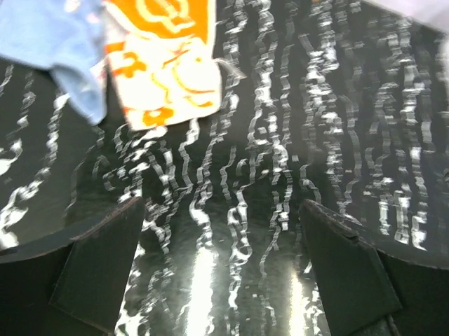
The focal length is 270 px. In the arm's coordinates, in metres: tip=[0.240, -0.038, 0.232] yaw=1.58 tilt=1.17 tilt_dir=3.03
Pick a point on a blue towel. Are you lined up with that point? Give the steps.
Blue towel: at (52, 35)
Spot straight below the gripper: (174, 232)
Gap right in the picture: about -0.180 m
Gap up in the picture: about 0.249 m
Picture right, in the arm's axes = (cos(yaw), sin(yaw)) = (cos(1.58), sin(1.58)) = (-0.009, 1.000)
Picture up, in the arm's axes = (-sin(yaw), cos(yaw)) = (-1.000, -0.009)
Move = gap right * picture right + gap up * picture up = -0.180 * (-0.009, 1.000) + 0.249 * (-1.000, -0.009) = (-0.247, -0.182) m
Target = tip + move = (0.240, -0.038) + (-0.247, -0.182) = (-0.007, -0.220) m
Distance to move = sqrt((-0.247)^2 + (-0.182)^2) = 0.307 m
Lined up (within 0.02 m)? 0.307 >= 0.02, so no
